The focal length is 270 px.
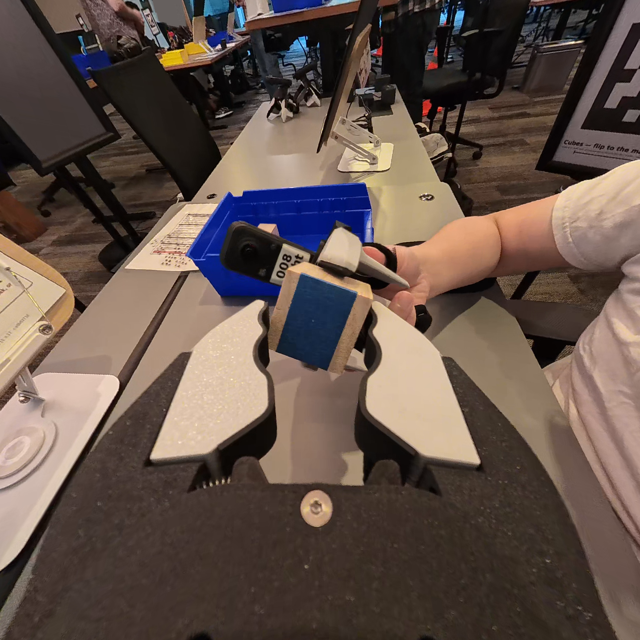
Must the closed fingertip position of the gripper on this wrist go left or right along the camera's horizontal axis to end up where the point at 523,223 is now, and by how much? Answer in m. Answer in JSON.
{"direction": "right", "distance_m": 0.278}

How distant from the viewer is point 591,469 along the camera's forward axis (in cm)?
27.4

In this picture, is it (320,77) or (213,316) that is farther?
(320,77)

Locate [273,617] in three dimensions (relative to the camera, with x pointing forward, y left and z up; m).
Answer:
(0.038, 0.006, -0.042)

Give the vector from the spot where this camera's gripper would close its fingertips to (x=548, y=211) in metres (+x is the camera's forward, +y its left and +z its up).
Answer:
(0.198, -0.292, 0.130)

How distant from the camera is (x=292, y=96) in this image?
1.346 m

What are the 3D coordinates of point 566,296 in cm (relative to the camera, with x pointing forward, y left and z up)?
(129.5, -118.9, 11.5)

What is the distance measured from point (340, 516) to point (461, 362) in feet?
1.215

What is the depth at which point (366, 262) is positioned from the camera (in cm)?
15.1

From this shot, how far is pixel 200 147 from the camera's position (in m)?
1.207

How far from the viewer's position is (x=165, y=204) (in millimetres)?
2423

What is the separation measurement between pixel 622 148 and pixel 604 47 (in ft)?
0.596

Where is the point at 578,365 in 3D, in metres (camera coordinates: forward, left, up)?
(0.330, -0.318, -0.056)

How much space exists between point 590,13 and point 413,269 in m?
5.906

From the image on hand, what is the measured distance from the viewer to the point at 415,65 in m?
1.589

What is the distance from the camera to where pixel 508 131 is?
8.250ft

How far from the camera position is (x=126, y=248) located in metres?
1.833

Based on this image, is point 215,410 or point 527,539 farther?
point 215,410

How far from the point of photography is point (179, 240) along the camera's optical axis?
64.4 centimetres

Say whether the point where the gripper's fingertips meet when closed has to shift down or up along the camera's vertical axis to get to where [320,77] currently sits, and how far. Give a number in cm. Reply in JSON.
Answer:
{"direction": "up", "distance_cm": 138.1}

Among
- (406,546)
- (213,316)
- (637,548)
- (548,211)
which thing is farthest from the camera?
(213,316)

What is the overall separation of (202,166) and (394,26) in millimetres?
1302

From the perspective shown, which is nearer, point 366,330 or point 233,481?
point 233,481

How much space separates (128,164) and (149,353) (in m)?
4.003

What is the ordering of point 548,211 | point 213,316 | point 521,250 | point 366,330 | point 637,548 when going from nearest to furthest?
1. point 366,330
2. point 637,548
3. point 548,211
4. point 521,250
5. point 213,316

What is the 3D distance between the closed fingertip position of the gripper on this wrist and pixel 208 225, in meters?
0.420

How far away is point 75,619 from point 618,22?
0.859 m
